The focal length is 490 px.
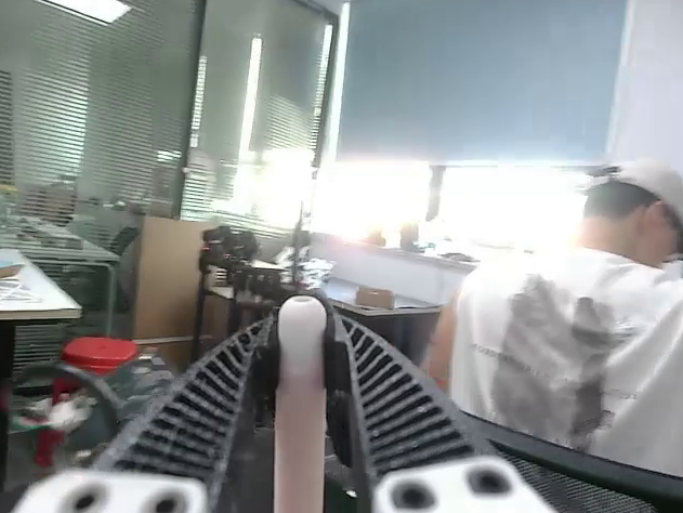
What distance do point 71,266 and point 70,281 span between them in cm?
6.9

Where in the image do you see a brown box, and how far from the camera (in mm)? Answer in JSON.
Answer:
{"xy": [167, 278], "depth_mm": 2212}

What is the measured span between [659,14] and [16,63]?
2377 millimetres

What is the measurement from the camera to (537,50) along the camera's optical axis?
1778 millimetres

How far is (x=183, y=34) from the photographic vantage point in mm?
2317

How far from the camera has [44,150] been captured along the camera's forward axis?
2126mm

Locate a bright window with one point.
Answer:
(472,204)

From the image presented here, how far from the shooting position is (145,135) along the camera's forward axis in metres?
2.328

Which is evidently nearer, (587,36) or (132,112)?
(587,36)

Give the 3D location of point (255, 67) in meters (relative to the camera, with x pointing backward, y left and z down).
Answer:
(-2.505, 0.438, -0.968)

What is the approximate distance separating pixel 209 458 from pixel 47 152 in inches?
96.69

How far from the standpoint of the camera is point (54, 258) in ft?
7.126

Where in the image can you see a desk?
(34, 298)

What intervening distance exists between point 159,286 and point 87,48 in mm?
1088

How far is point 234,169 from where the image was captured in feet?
8.270

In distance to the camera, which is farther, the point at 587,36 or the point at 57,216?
the point at 57,216

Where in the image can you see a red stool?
(100, 355)

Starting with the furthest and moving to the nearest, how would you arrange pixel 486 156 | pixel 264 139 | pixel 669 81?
pixel 264 139
pixel 486 156
pixel 669 81

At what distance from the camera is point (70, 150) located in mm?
2179

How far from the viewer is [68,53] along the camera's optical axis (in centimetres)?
210.0

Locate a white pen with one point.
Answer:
(299,418)

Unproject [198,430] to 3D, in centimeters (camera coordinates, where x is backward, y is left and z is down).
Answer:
(-8.8, 2.5, 3.1)
